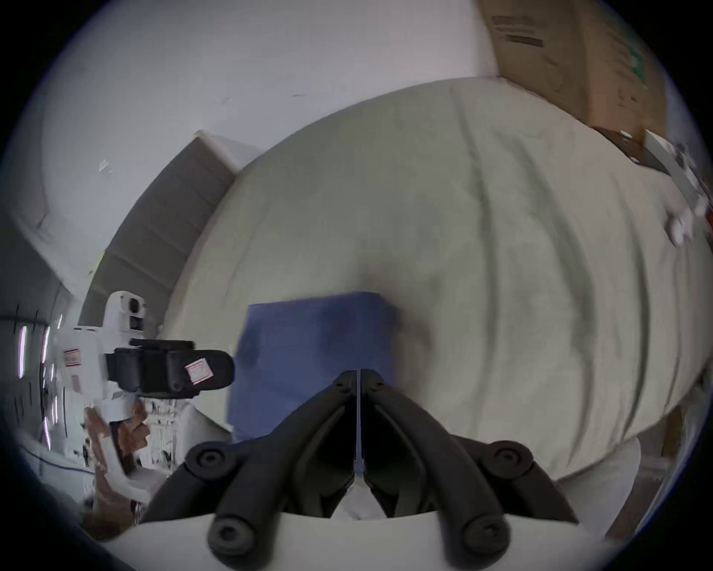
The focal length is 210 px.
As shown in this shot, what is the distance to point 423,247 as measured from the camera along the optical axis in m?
0.248

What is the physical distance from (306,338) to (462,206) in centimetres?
26.8

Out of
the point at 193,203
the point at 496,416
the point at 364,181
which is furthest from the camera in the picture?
the point at 193,203

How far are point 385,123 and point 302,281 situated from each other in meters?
0.498

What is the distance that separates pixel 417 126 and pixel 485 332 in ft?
1.584

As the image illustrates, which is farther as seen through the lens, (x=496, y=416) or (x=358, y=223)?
(x=358, y=223)

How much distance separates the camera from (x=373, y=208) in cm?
31.9

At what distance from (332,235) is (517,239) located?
0.864 ft

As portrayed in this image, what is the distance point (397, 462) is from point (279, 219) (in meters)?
0.472

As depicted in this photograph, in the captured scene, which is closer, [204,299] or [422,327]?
[422,327]

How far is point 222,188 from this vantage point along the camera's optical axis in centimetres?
91.3

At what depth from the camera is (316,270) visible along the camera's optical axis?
1.017 ft

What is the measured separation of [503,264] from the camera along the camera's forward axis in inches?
7.55

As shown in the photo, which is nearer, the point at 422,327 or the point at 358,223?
the point at 422,327

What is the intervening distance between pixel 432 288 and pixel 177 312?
0.741 metres

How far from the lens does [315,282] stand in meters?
0.299

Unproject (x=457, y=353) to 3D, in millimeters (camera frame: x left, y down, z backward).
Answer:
(-95, 63, -178)

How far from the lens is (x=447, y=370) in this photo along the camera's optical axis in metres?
0.176

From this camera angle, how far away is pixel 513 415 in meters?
0.127

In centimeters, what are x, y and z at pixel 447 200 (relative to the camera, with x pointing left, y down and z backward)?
(-12.8, -11.9, -26.3)

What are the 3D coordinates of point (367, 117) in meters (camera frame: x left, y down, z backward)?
(-0.035, -0.562, -0.558)

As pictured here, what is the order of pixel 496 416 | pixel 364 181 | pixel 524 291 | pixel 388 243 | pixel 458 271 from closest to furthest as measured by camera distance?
pixel 496 416, pixel 524 291, pixel 458 271, pixel 388 243, pixel 364 181

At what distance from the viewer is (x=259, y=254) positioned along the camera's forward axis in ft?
1.338
